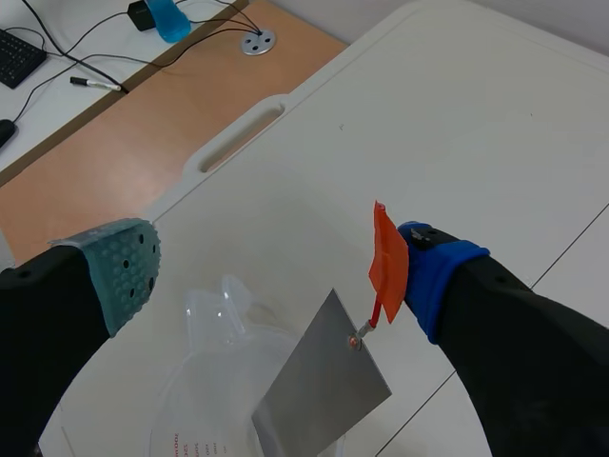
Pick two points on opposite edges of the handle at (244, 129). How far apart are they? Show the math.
Physical size ≈ 13.1 cm
Opposite edges: (185, 177), (286, 96)
Size in the image = √((286 - 185)² + (177 - 96)²) = 129 px
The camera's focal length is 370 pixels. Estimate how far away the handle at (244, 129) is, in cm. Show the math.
Depth = focal length · physical size / size in the image = 370 · 13.1 / 129 = 37.6 cm
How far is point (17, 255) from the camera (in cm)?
62.8
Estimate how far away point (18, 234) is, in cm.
64.7
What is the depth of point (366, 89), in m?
0.374
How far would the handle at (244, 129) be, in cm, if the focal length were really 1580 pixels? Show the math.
Depth = focal length · physical size / size in the image = 1580 · 13.1 / 129 = 160.4 cm
